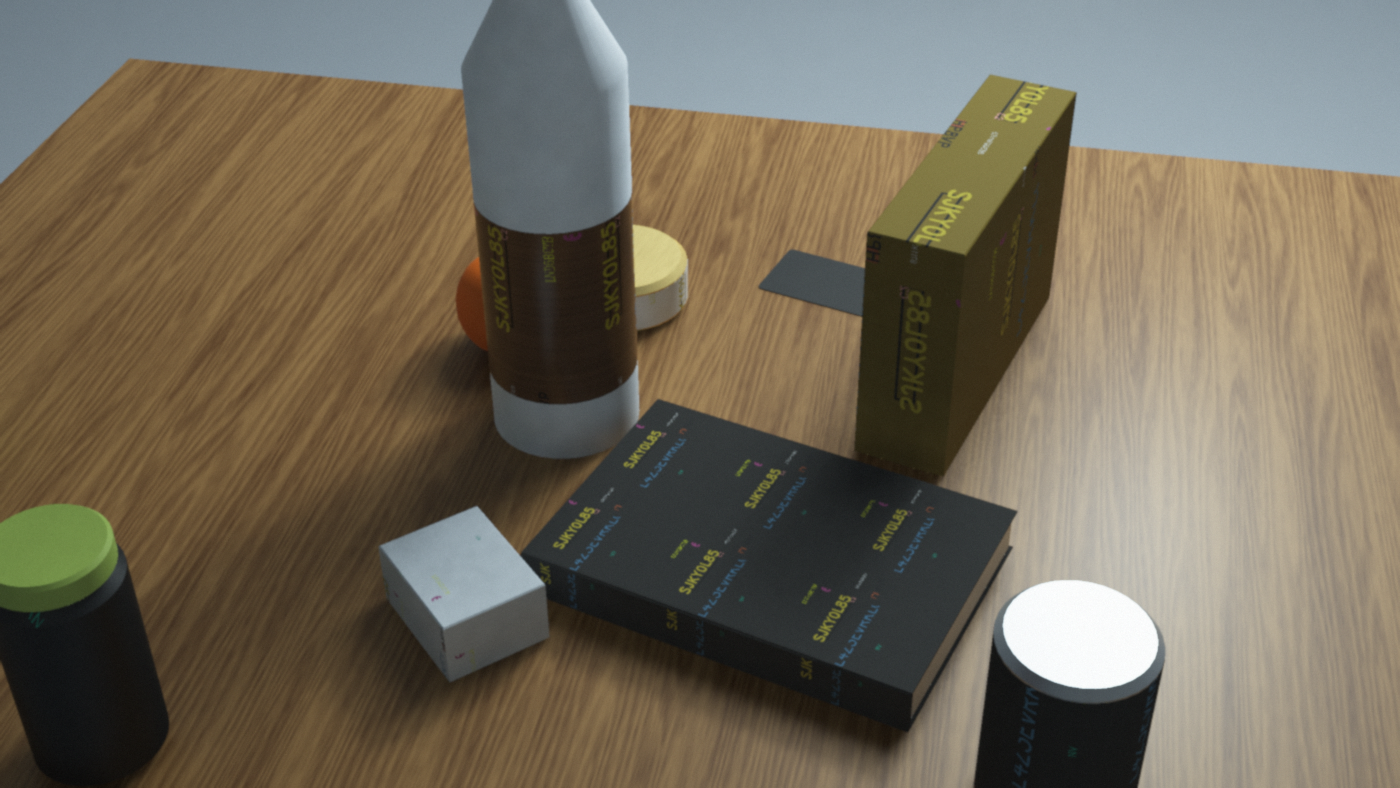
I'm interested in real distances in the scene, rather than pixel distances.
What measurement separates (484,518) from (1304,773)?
0.431 m

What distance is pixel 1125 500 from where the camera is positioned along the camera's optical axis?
1.013m

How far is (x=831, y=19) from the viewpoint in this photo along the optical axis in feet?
10.765

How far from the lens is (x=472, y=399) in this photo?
1094 mm

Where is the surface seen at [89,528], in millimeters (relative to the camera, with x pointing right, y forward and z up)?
(-275, 802, -61)

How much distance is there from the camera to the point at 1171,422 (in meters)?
1.071

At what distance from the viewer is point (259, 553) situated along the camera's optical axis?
0.982m

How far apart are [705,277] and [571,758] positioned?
42.9 cm

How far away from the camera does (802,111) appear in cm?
299.6

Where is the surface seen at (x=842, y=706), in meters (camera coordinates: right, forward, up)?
(0.071, 0.886, -0.156)

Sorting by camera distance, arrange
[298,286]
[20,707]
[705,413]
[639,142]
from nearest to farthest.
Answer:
[20,707] < [705,413] < [298,286] < [639,142]

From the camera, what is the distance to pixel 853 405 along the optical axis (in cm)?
108.6

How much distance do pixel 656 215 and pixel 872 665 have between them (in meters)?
0.485

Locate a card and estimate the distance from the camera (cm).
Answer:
(817, 281), 119.5 cm

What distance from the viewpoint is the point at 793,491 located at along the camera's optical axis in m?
0.980

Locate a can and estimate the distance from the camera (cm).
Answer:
[1069,690], 74.8 cm

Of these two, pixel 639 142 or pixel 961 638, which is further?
pixel 639 142

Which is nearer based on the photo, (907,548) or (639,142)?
(907,548)

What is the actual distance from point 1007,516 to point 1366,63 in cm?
247.0
